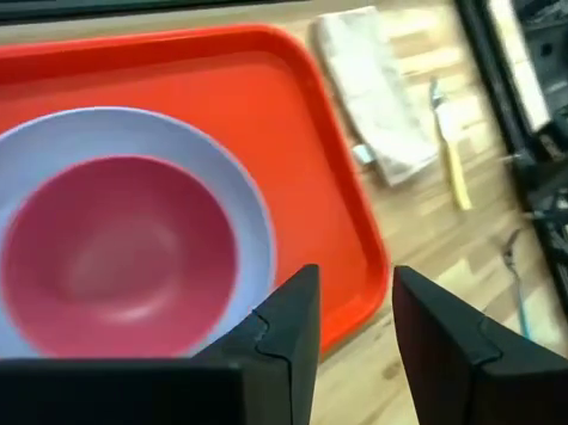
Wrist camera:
From the hand's current position, the bowl located at (115, 256) is to the left.
The remaining forward travel before the fingers are even with the bowl located at (115, 256) is 18.8cm.
